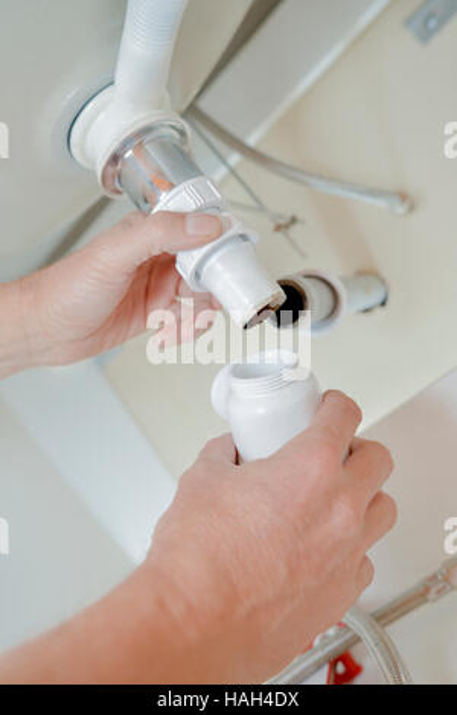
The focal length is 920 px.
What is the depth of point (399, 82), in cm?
74.2
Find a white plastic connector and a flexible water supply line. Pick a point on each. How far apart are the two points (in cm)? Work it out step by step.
White plastic connector: at (223, 256), depth ≈ 55.7 cm
Flexible water supply line: at (303, 175), depth ≈ 76.2 cm
Difference across the image ≈ 11.1 cm
Depth difference = 76.2 - 55.7 = 20.5 cm
Straight-line distance = sqrt(difference across the image^2 + depth difference^2) = sqrt(11.1^2 + 20.5^2) = 23.3 cm
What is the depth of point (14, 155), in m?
0.54
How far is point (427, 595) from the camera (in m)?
0.70
